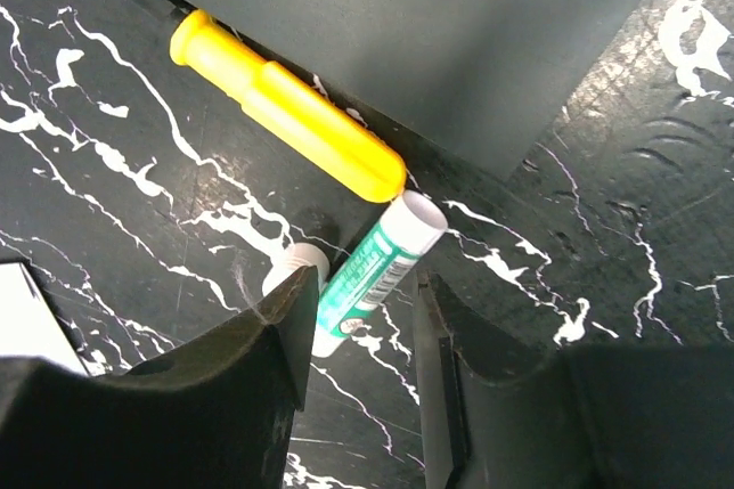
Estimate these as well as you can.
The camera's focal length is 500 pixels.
Along the approach direction, how far must the gripper still advance to reach the green-and-white glue stick? 13 millimetres.
